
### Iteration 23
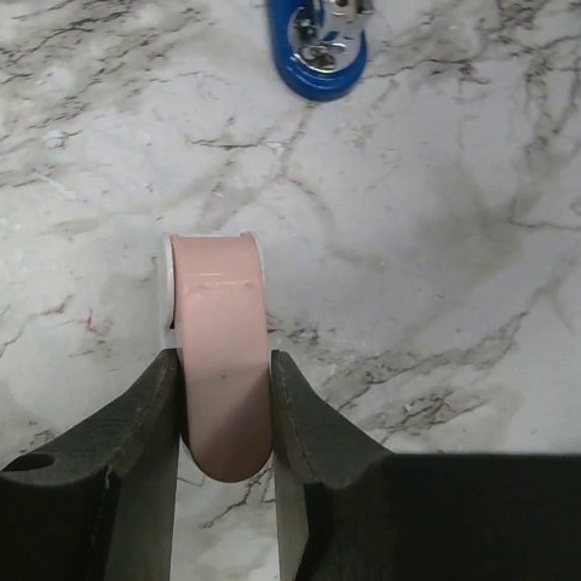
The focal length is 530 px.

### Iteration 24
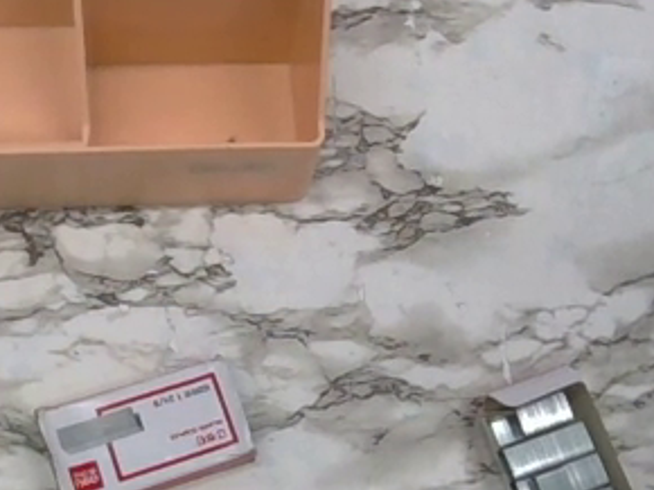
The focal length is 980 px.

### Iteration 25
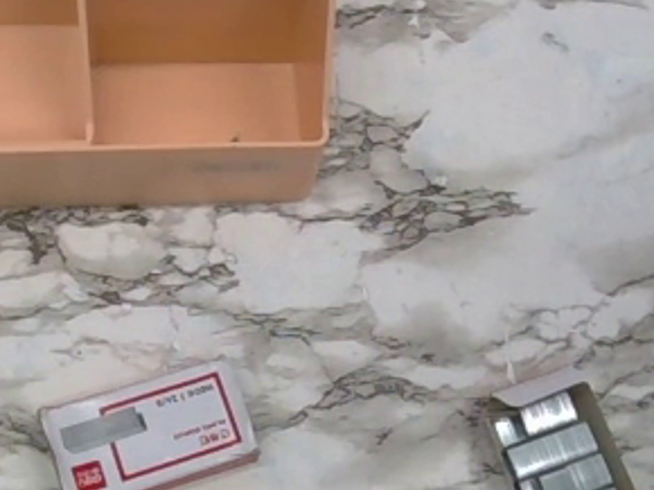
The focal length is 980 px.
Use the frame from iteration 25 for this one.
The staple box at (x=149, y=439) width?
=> ~1.4 inches

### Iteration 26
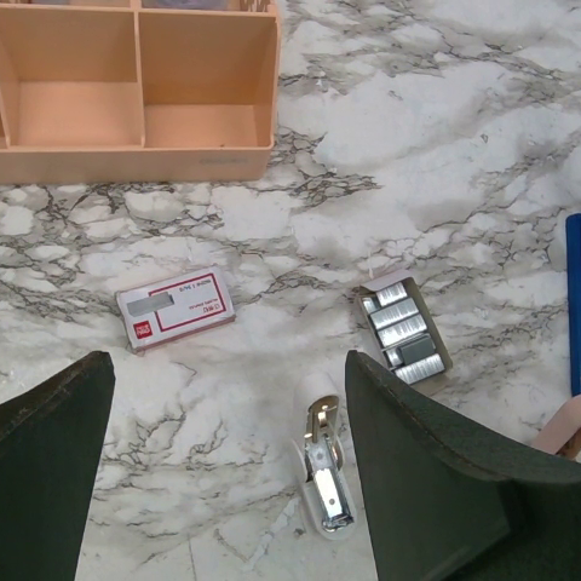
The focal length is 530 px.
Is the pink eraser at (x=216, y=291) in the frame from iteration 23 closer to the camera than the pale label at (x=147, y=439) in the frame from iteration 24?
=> Yep
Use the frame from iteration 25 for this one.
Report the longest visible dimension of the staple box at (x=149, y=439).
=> ~2.6 inches
